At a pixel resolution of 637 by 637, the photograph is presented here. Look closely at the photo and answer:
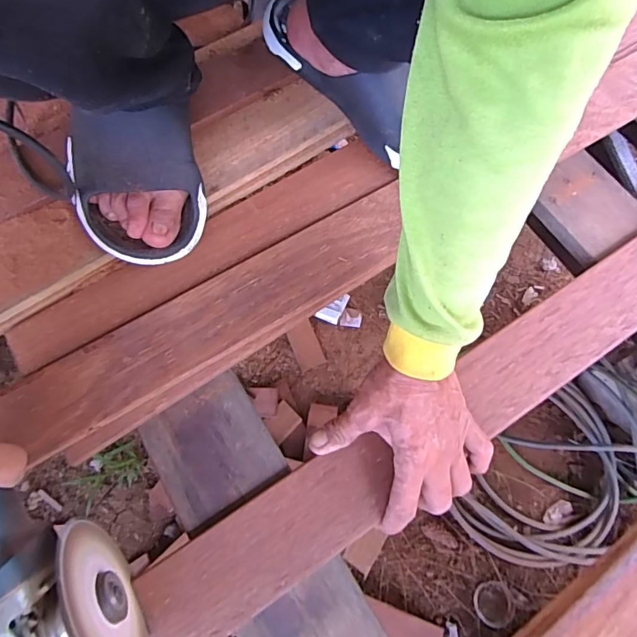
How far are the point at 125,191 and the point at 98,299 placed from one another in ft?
0.326

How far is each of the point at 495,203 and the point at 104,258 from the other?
328 millimetres

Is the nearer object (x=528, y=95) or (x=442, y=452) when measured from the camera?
(x=528, y=95)

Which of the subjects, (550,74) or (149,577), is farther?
(149,577)

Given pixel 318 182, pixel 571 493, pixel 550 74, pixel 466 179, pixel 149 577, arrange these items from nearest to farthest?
pixel 550 74 < pixel 466 179 < pixel 149 577 < pixel 318 182 < pixel 571 493

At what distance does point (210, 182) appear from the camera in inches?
17.13

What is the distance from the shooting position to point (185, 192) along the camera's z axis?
400mm

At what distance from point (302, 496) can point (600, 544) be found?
980 millimetres

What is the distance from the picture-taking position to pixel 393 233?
430mm

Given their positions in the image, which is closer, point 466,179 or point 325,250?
point 466,179

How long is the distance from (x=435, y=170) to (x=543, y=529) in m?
1.077

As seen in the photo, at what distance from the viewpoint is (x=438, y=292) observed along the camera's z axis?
0.304 meters

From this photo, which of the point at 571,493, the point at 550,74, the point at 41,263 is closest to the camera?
the point at 550,74

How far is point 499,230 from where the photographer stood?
0.274 metres

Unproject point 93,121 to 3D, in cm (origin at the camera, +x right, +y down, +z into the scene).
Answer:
(-18.7, -16.5, 37.0)

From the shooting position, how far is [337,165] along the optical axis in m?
0.467

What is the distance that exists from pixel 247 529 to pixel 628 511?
3.526 feet

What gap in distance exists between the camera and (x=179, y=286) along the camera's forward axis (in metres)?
0.421

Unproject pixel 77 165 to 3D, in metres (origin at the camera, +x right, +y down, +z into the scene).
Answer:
(-0.206, -0.132, 0.383)

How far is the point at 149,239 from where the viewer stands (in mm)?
388

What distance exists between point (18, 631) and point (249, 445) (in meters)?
0.176

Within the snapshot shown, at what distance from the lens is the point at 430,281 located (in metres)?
0.299

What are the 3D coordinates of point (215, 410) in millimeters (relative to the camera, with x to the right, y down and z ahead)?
(-87, 73, 404)
